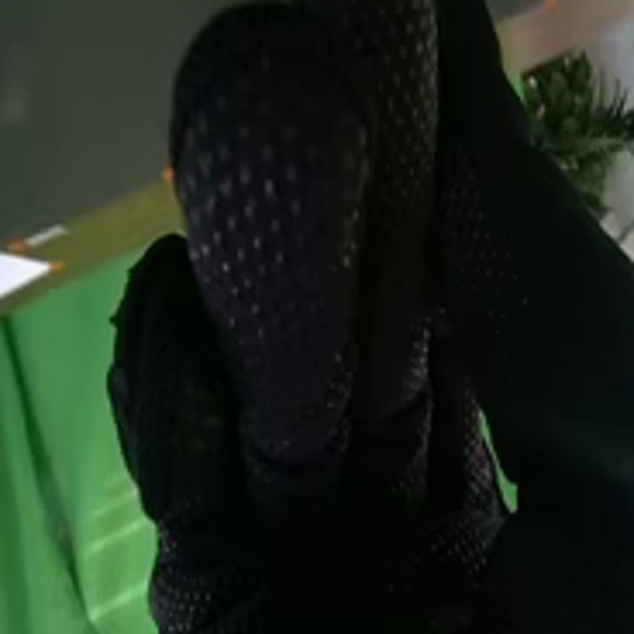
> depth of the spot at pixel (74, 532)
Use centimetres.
It's 123.0 cm away.
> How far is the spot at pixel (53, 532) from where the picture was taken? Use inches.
About 48.1 in.
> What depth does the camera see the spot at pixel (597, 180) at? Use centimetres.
I'd estimate 237.0 cm.
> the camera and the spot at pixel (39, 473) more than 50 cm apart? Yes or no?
Yes.
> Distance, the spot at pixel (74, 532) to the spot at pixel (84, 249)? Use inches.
~44.2 in
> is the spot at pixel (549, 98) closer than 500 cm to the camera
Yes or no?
Yes.
